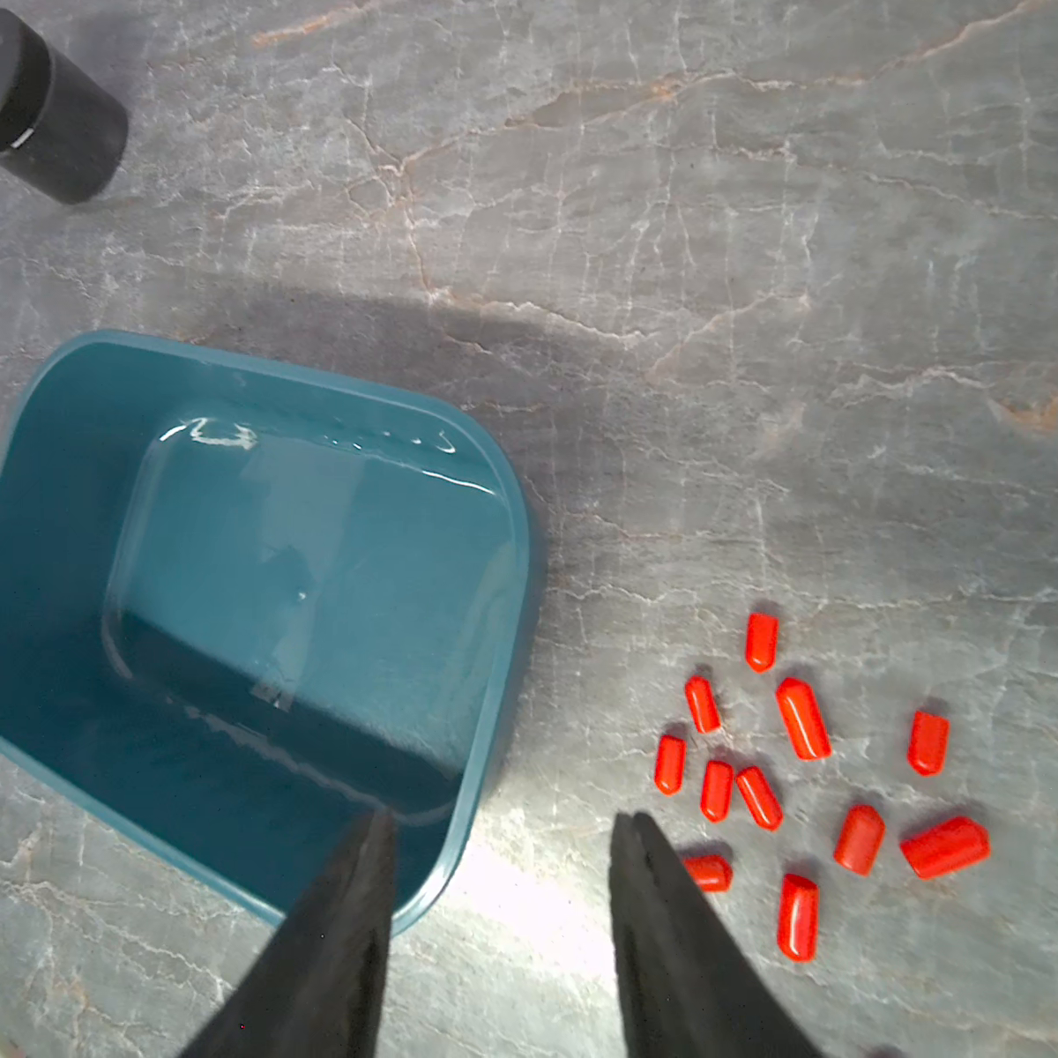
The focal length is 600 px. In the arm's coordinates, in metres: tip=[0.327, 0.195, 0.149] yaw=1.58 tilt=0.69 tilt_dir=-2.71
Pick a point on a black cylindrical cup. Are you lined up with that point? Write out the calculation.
Black cylindrical cup: pixel (18, 104)
Going straight down, the gripper lands at: (614, 720)
Error right in the picture ~ -0.278 m
Error up in the picture ~ 0.268 m
Picture right, in the arm's axes = (cos(yaw), sin(yaw)) = (cos(1.58), sin(1.58)) = (-0.009, 1.000)
Picture up, in the arm's axes = (-sin(yaw), cos(yaw)) = (-1.000, -0.009)
Move = error right * picture right + error up * picture up = -0.278 * (-0.009, 1.000) + 0.268 * (-1.000, -0.009) = (-0.265, -0.280) m
New position = tip + move = (0.327, 0.195) + (-0.265, -0.280) = (0.062, -0.085) m
Distance to move = sqrt((-0.265)**2 + (-0.280)**2) = 0.386 m
Lined up (within 0.02 m)? 0.386 >= 0.02, so no
